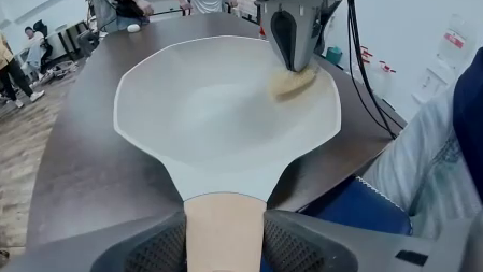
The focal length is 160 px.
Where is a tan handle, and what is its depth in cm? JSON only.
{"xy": [225, 224], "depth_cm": 8.4}
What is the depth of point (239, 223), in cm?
8.4
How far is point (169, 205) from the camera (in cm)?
20.1
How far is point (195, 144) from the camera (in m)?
0.251
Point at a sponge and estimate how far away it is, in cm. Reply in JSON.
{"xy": [287, 84], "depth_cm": 24.7}
